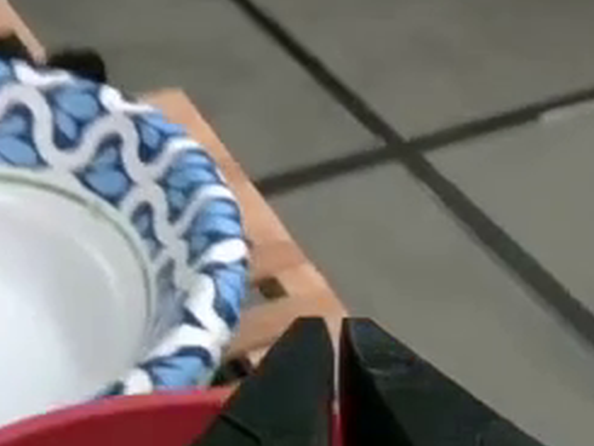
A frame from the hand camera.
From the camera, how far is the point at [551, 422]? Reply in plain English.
Depth: 1.5 m.
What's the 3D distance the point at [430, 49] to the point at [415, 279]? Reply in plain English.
approx 1.0 m
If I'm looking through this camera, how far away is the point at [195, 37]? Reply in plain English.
2.4 m, roughly.
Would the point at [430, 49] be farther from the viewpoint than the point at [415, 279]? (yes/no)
Yes.
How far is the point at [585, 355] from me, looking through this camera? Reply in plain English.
Roughly 1.6 m.
